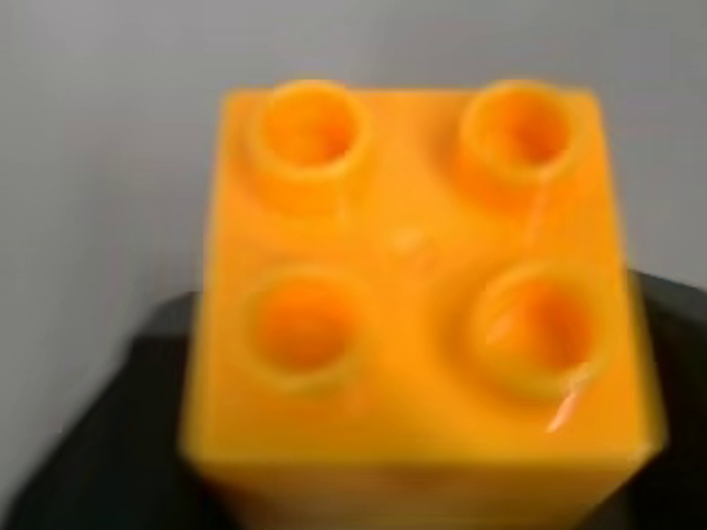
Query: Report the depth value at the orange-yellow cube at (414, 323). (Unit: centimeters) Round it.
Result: 7 cm
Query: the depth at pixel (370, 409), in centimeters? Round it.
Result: 6 cm
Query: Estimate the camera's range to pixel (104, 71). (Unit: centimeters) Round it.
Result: 12 cm
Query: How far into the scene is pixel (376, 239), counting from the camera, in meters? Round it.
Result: 0.07 m
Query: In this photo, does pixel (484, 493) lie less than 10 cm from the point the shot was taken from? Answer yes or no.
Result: Yes
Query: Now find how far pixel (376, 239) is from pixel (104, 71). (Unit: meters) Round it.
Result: 0.07 m
